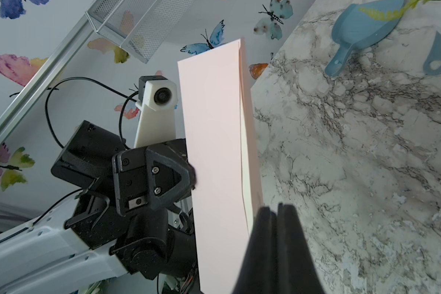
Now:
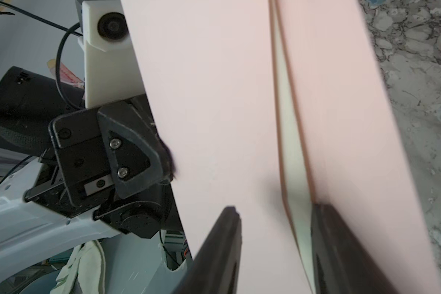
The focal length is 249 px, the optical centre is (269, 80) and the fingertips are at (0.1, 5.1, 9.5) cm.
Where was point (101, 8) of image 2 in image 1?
[158, 85]
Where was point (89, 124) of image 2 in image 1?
[140, 157]
